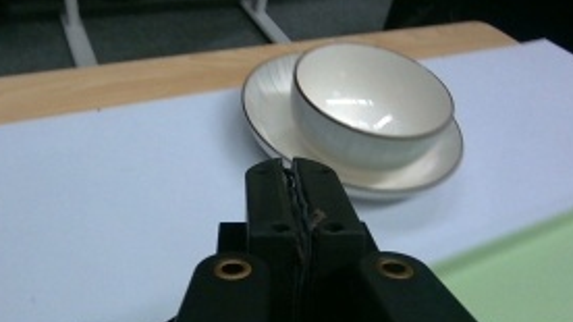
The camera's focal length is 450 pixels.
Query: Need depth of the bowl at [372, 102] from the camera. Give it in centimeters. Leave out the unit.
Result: 36
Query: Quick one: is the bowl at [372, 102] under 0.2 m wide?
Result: yes
